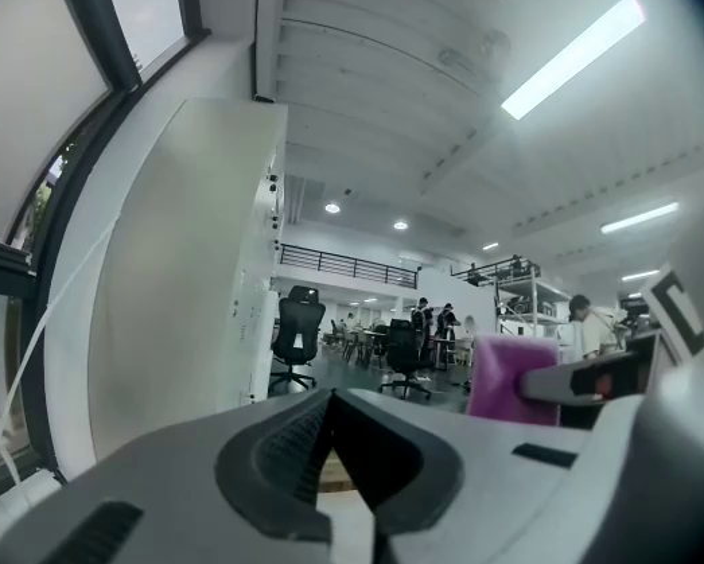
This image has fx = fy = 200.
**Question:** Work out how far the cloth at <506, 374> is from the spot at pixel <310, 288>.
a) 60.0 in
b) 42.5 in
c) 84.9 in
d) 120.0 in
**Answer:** c

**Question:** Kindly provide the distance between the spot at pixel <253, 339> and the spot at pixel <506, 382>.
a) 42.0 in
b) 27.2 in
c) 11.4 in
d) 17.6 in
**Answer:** a

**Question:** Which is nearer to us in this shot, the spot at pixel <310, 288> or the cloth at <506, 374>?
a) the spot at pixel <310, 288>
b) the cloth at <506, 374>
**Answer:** b

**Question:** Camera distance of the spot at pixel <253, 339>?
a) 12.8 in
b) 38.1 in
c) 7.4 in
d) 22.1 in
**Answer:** b

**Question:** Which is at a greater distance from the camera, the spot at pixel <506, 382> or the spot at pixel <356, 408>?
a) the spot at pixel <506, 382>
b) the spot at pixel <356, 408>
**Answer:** a

